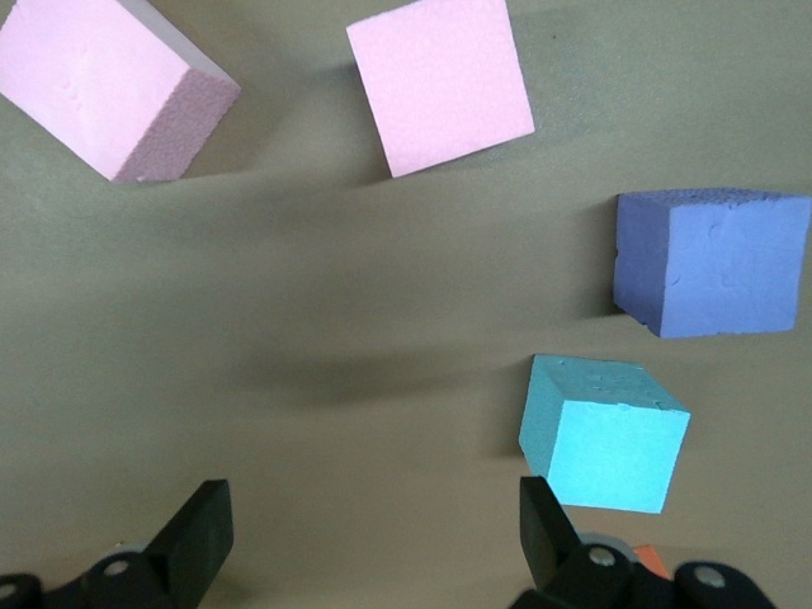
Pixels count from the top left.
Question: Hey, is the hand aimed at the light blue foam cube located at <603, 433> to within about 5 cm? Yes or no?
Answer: no

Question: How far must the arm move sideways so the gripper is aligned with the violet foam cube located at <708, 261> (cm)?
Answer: right: 14.0 cm

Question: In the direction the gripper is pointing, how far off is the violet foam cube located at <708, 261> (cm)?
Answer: 5.3 cm

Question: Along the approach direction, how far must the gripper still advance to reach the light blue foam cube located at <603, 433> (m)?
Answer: 0.069 m

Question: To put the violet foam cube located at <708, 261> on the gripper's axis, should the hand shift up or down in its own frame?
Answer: up

